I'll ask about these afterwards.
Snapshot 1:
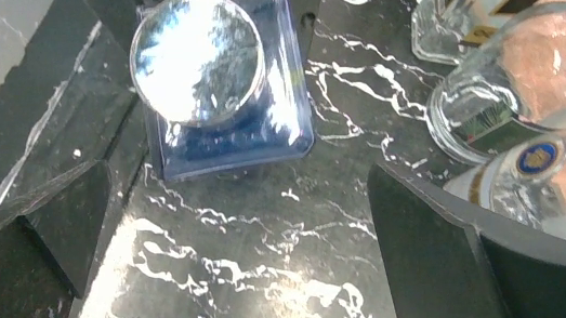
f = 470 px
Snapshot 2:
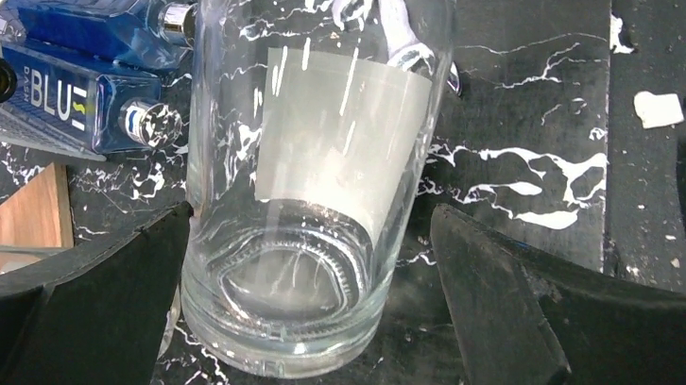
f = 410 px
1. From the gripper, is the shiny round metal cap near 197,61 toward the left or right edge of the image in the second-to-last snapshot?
left
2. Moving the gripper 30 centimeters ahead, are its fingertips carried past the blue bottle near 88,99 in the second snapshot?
yes
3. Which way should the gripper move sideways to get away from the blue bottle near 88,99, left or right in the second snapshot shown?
right
